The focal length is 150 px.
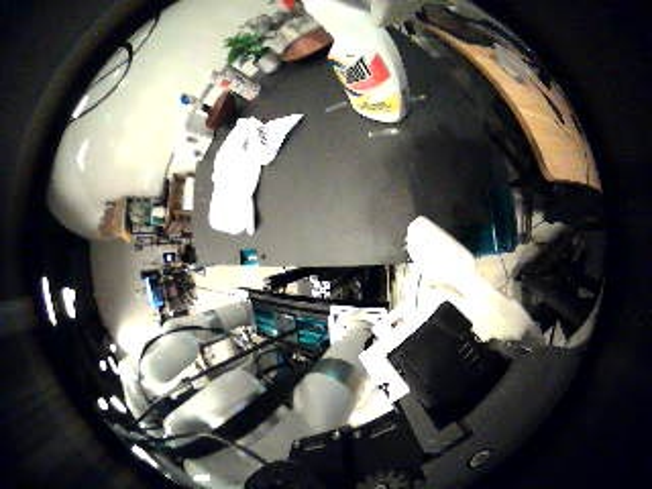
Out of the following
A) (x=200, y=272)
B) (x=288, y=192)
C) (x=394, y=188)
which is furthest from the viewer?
(x=200, y=272)

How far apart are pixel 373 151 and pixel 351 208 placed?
10.5 cm

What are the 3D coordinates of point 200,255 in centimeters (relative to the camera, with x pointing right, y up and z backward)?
(-60.1, -6.9, -62.4)

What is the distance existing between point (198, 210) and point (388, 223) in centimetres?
83.6

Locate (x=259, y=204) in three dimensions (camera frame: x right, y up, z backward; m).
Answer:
(-0.163, 0.094, -0.369)

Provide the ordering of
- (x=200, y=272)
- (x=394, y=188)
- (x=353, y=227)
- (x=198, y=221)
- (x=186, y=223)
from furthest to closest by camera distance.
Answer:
1. (x=200, y=272)
2. (x=186, y=223)
3. (x=198, y=221)
4. (x=353, y=227)
5. (x=394, y=188)

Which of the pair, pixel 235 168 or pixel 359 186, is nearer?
pixel 359 186

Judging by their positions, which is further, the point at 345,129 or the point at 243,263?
the point at 243,263

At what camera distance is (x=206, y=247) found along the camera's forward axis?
569 mm

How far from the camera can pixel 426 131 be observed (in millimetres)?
181

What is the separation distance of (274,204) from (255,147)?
0.477ft

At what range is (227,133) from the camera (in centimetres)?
49.1

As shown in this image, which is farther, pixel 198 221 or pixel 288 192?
pixel 198 221

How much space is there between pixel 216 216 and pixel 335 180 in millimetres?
417

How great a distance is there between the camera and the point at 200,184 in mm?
621

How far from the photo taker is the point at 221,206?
0.434 meters

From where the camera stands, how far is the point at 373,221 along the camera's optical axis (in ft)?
0.773

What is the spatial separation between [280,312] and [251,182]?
1.267 ft

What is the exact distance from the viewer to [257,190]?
0.373 metres

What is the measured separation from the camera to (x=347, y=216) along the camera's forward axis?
257 mm

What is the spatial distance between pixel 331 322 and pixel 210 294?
3.052m

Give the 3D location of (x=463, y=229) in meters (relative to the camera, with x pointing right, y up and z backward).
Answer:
(0.198, 0.018, -0.169)

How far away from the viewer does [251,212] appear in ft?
1.182
